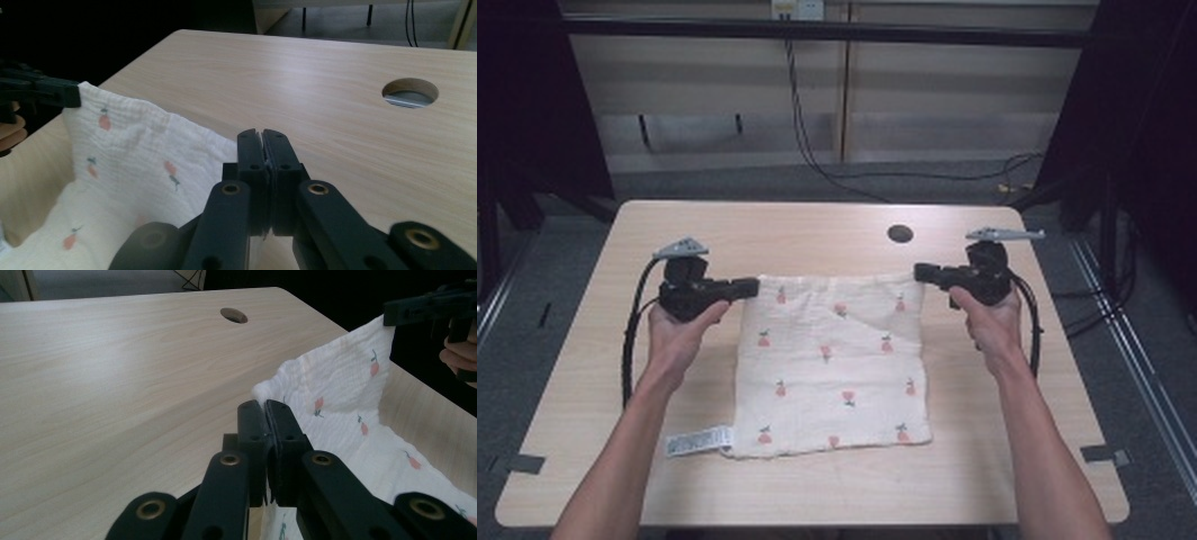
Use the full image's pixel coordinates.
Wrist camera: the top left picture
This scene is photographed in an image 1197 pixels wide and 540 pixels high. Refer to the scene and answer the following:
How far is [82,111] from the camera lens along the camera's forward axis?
253 mm

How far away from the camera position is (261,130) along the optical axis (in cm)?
28.1

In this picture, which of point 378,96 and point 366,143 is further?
point 378,96

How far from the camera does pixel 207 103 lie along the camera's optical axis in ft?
1.148

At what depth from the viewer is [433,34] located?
1.342 meters

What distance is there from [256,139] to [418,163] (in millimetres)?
172

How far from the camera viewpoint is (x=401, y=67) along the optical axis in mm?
279

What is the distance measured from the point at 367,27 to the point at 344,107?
5.913 ft

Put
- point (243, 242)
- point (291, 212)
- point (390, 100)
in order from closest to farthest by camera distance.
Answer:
point (243, 242) → point (291, 212) → point (390, 100)

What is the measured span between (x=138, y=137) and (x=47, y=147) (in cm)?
29.9

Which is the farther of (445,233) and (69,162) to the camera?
(69,162)

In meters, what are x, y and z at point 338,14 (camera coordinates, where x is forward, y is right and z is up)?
(1.971, 0.811, 0.979)

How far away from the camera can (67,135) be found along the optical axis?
0.421 m

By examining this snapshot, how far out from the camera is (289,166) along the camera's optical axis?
81 millimetres

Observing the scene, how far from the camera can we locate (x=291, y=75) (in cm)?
33.7

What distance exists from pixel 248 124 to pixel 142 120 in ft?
0.402

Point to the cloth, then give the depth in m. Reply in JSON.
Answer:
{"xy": [135, 152], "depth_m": 0.236}

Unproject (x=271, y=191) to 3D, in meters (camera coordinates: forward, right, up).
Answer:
(0.082, 0.011, -0.019)
